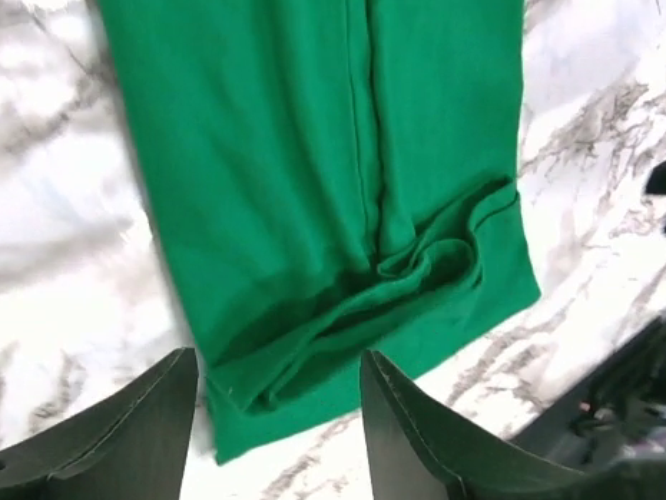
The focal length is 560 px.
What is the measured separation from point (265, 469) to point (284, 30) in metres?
0.199

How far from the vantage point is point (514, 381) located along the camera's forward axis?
1.275 feet

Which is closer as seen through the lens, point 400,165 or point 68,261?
point 68,261

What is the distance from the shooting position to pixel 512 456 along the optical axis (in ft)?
0.260

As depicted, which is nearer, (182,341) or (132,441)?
(132,441)

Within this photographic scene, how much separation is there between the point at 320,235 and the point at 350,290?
0.094 feet

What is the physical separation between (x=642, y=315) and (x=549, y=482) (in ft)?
1.582

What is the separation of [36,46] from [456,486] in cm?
17.5

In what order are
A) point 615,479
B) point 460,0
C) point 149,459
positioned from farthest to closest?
point 460,0 → point 149,459 → point 615,479

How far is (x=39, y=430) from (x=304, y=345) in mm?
105

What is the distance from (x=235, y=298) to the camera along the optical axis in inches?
8.81

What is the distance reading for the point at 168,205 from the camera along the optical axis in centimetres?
20.1

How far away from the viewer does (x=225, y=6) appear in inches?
7.73

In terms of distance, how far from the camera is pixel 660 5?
37.2cm

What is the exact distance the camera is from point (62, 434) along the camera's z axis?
0.278 ft

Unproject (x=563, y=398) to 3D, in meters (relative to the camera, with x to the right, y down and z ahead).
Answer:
(0.179, 0.116, 0.437)

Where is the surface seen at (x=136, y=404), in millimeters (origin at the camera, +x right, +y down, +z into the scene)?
(-36, 29, 100)

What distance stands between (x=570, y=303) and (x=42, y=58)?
0.361 metres

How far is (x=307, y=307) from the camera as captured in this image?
0.782 ft

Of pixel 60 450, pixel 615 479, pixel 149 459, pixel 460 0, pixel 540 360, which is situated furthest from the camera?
pixel 540 360

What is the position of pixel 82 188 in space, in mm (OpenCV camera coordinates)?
(-85, -21, 188)

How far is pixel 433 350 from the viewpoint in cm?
28.2

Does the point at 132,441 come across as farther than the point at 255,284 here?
No
